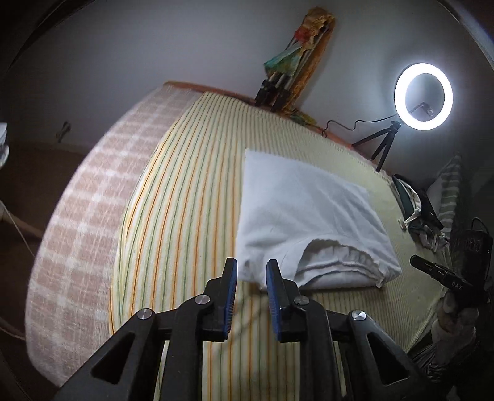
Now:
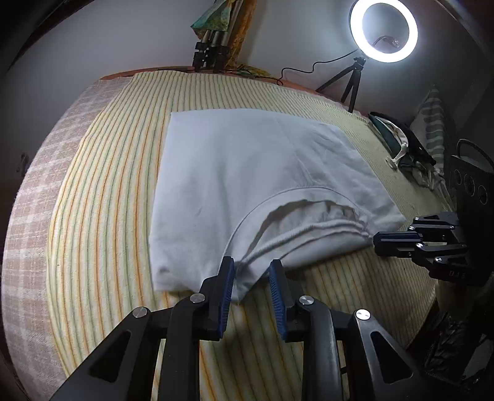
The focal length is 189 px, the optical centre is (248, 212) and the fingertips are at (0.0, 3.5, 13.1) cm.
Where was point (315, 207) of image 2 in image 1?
[341, 250]
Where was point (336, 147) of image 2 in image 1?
[362, 206]
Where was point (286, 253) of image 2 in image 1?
[320, 275]
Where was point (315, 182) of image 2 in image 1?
[343, 232]
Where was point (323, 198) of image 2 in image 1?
[347, 244]
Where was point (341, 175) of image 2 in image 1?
[363, 228]
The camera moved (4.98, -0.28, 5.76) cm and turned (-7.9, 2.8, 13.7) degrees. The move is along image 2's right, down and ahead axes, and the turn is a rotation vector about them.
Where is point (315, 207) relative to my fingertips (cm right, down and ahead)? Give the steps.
Match in image 1: (341, 250)
Lens distortion: too large to triangulate
Depth by eye ≈ 16.5 cm
Right of the camera ≈ 6.0 cm
Down from the camera ≈ -0.4 cm
Offset = (right, down, depth) − fingertips = (6.0, -0.4, 16.5) − (0.0, 3.5, 13.1) = (6.0, -3.9, 3.4) cm
If I closed now, would that point be between the fingertips? no
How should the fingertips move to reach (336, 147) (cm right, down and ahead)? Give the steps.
Match in image 1: (362, 206)
Lens distortion: too large to triangulate
Depth by eye ≈ 22.8 cm
Right of the camera ≈ 12.0 cm
Down from the camera ≈ -8.9 cm
Offset = (right, down, depth) − fingertips = (12.0, -8.9, 22.8) − (0.0, 3.5, 13.1) = (12.0, -12.4, 9.7) cm
If I closed now, would that point be between the fingertips? no
